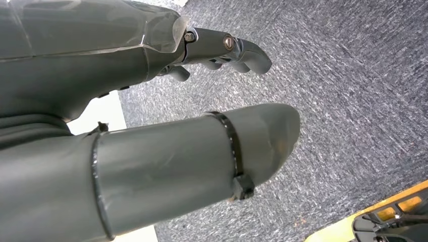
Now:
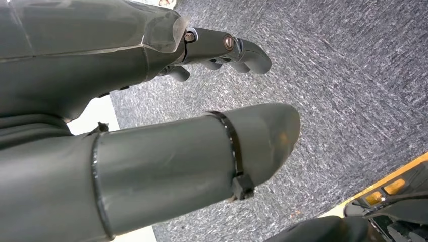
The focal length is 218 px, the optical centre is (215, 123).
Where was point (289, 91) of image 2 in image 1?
[302, 96]
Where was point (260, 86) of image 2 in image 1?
[271, 89]
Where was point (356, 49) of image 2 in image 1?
[376, 57]
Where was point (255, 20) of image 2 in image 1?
[270, 21]
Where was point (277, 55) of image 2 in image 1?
[291, 58]
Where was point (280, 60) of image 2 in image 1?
[294, 63]
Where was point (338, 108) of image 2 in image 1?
[353, 117]
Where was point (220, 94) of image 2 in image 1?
[229, 94]
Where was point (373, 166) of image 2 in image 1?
[387, 180]
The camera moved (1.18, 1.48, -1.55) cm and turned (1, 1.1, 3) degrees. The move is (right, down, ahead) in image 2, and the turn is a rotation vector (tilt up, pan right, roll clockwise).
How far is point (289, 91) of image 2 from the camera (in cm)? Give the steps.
Same point in image 1: (302, 96)
Lens distortion: small
Corrected for the turn = (302, 96) rotated by (-1, -1.1, -3) degrees = (296, 96)
Shift in x = 296 - 289 = 7 px, too small to triangulate
Estimated depth: about 62.4 cm
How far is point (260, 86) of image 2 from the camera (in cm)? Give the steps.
Same point in image 1: (271, 89)
Lens distortion: small
Corrected for the turn = (271, 89) rotated by (-1, -1.1, -3) degrees = (265, 90)
Shift in x = 265 - 260 = 5 px, too small to triangulate
Estimated depth: about 69.3 cm
